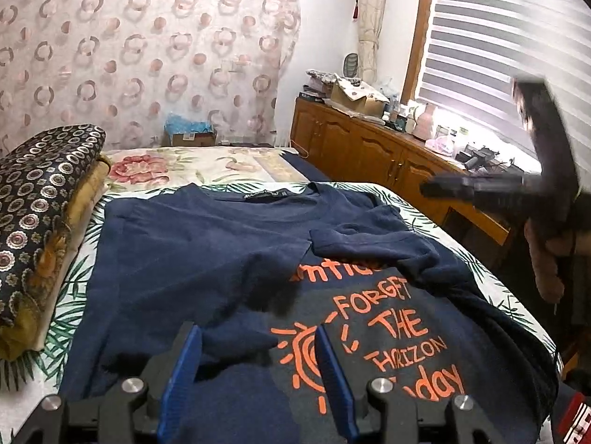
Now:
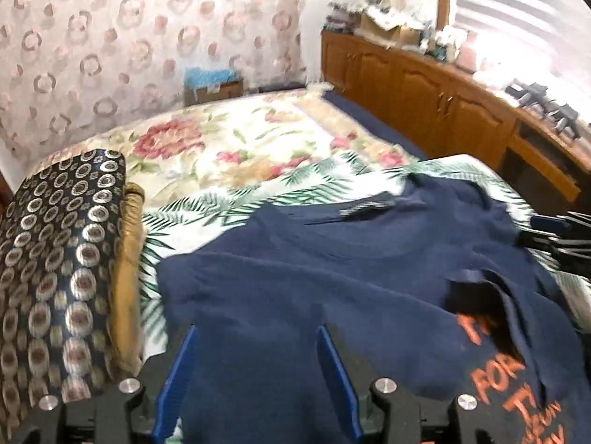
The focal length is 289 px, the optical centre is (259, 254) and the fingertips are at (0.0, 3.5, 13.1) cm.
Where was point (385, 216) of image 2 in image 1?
[278, 202]
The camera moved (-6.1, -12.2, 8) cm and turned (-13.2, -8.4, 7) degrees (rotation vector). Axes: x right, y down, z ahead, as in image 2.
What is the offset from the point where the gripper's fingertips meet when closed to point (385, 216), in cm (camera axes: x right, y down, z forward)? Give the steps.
Same point in image 1: (278, 202)
Lens distortion: small
Without the rotation = (278, 202) rotated by (13.2, 8.4, -7) degrees = (313, 122)
Shift in y = 122 - 216 = -94 px
Pixels from centre = 122 - 254 = -132 px
Depth = (focal length * move down - pixels from centre * move ahead) / shift = (289 * (-12.2) - (-132) * 8) / (-94) = (-3525.8 - (-1056)) / (-94) = -2469.8 / (-94) = 26.3 cm
Right of the camera ~ 12.4 cm
Down from the camera ~ -3.7 cm
From the fingertips = (right, down, depth) - fingertips = (12.4, -3.7, 26.3) - (0.0, 3.5, 13.1) = (12.4, -7.2, 13.2) cm
Would closing now pinch that exact spot? no
